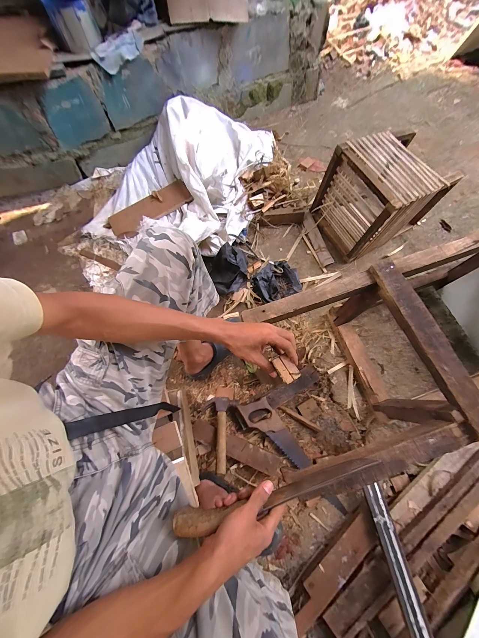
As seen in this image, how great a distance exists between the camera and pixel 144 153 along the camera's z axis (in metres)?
1.087

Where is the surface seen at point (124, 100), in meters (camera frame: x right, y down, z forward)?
(-0.501, -0.948, 0.990)

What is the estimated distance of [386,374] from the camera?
80.6 cm

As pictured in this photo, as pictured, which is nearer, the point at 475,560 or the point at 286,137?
the point at 475,560

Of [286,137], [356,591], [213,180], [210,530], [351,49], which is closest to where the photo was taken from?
[210,530]

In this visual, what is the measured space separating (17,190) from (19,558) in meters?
1.480

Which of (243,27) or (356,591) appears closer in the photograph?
(356,591)

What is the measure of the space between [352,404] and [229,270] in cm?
65.5

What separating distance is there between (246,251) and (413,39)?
83.16 inches

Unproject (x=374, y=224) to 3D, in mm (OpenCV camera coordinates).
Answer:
(468, -329, 788)

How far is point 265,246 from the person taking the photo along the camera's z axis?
100.5 cm

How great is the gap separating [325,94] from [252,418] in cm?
194.3

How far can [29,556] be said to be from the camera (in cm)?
22.9

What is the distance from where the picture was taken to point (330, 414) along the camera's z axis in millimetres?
791

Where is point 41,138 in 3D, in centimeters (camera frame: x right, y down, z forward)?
(-81.6, -74.7, 94.1)

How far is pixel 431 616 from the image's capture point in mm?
543

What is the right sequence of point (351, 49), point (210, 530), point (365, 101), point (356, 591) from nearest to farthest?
point (210, 530)
point (356, 591)
point (365, 101)
point (351, 49)

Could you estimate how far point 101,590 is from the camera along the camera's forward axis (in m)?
0.317

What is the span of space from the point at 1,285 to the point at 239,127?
1.276m

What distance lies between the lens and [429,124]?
50.94 inches

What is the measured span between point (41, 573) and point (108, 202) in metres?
1.244

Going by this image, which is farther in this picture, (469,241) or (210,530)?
(469,241)

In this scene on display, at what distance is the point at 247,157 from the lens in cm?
107.3
